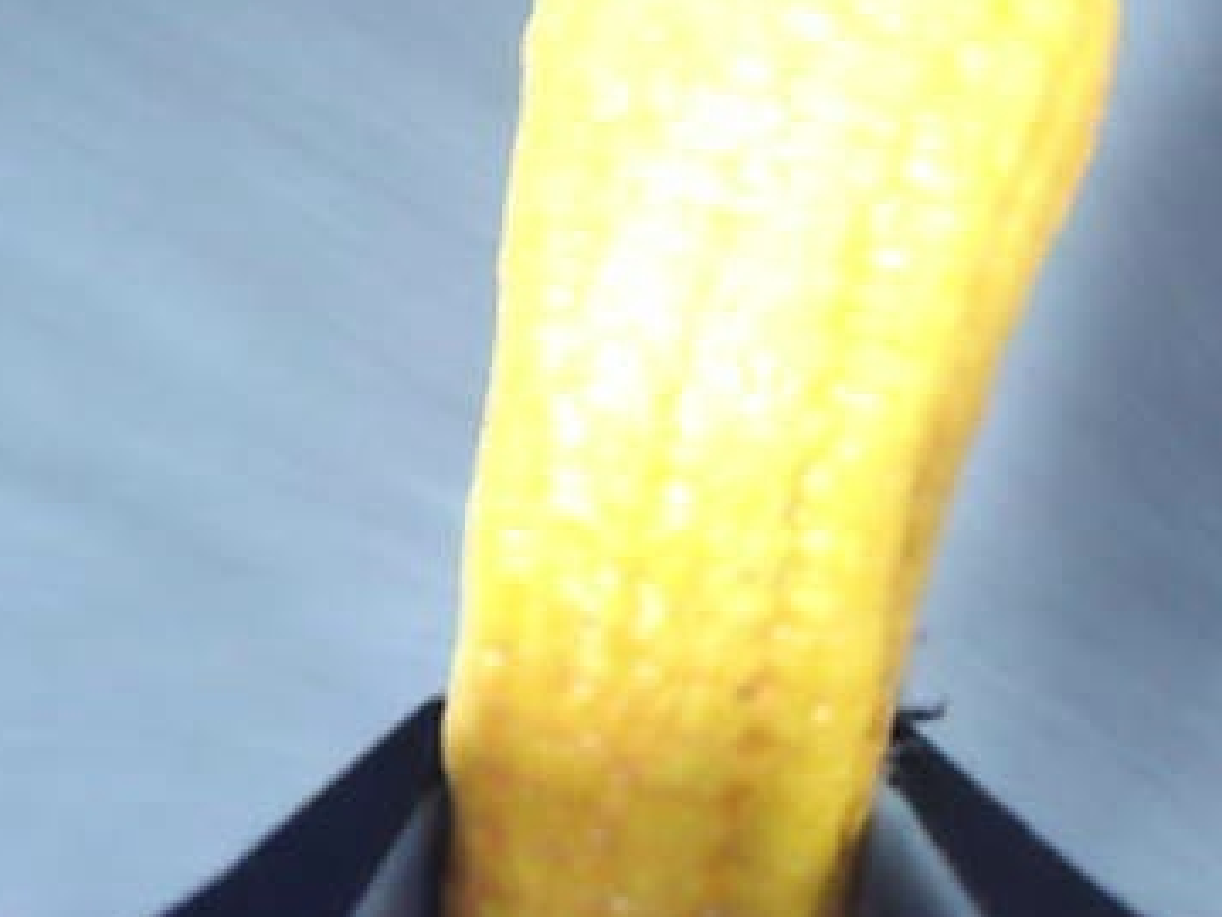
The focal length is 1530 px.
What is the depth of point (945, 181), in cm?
10.0
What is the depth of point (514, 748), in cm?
10.9
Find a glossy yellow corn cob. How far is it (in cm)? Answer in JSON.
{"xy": [826, 15], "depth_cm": 9.9}
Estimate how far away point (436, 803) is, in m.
0.113
